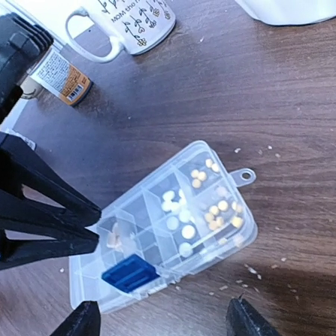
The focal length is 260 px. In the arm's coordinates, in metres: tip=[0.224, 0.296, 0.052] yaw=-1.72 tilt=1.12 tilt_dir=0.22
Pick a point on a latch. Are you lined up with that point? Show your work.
Latch: pixel (131, 273)
Where the gripper would land if lowered straight down: (211, 315)
Error right in the picture ≈ -0.023 m
Error up in the picture ≈ 0.022 m
Picture right, in the arm's axes = (cos(yaw), sin(yaw)) = (cos(-1.72), sin(-1.72)) = (-0.149, -0.989)
Picture up, in the arm's axes = (-sin(yaw), cos(yaw)) = (0.989, -0.149)
Move = error right × picture right + error up × picture up = -0.023 × (-0.149, -0.989) + 0.022 × (0.989, -0.149) = (0.025, 0.019) m
New position = tip + move = (0.224, 0.296) + (0.025, 0.019) = (0.249, 0.315) m
Length of the move = √(0.025² + 0.019²) = 0.031 m
Lined up (within 0.02 m)? 0.031 ≥ 0.02, so no
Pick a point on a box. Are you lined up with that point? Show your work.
Box: pixel (162, 226)
Where the gripper would land if lowered straight down: (211, 315)
Error right in the picture ≈ -0.020 m
Error up in the picture ≈ 0.055 m
Picture right, in the arm's axes = (cos(yaw), sin(yaw)) = (cos(-1.72), sin(-1.72)) = (-0.149, -0.989)
Picture up, in the arm's axes = (-sin(yaw), cos(yaw)) = (0.989, -0.149)
Move = error right × picture right + error up × picture up = -0.020 × (-0.149, -0.989) + 0.055 × (0.989, -0.149) = (0.057, 0.012) m
New position = tip + move = (0.224, 0.296) + (0.057, 0.012) = (0.281, 0.308) m
Length of the move = √(0.057² + 0.012²) = 0.058 m
Lined up (within 0.02 m)? 0.058 ≥ 0.02, so no
